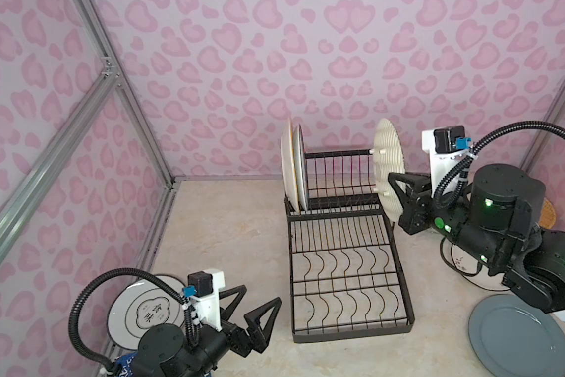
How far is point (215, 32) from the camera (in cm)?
90.7
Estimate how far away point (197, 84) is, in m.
1.009
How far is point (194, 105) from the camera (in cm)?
105.8
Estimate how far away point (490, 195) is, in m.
0.386
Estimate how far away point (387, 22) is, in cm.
90.0
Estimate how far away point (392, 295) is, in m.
0.936
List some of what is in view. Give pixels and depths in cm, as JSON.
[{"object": "white plate orange sunburst", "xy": [303, 186], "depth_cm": 92.4}, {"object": "star plate yellow rim", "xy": [287, 147], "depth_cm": 72.5}]
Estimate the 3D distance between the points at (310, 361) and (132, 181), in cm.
71.4
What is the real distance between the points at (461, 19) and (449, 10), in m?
0.037
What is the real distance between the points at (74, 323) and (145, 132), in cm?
78.2
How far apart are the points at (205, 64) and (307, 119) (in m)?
0.311
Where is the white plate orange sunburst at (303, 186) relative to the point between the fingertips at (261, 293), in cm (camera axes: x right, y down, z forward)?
5.9, -20.6, 26.0
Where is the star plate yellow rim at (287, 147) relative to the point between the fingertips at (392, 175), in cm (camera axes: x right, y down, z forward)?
-18.0, -6.9, 14.2
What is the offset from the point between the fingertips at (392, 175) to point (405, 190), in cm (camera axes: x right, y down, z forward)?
1.7, 2.3, -1.3
